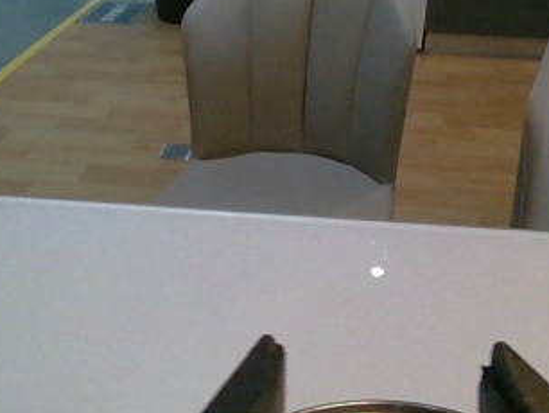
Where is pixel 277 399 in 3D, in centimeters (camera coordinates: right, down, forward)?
(0.0, 2.3, 8.6)

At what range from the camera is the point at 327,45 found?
59.13 inches

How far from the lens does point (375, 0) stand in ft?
4.609

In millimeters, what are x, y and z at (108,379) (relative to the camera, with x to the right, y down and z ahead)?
(-136, 143, 597)

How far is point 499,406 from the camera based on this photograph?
8.8cm

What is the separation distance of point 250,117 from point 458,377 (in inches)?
43.41

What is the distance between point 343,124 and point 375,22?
0.788 feet

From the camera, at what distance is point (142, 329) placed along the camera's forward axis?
65.1 centimetres

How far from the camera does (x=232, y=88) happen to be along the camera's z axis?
156.3cm

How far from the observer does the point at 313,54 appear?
152.9 cm

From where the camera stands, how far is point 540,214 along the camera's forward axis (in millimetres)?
1144

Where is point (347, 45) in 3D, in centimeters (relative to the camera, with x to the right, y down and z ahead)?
(15.2, -33.2, 147.7)

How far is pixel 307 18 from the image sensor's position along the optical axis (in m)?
1.506

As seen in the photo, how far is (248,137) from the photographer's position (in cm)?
163.6

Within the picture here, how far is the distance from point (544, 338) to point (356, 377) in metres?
0.179
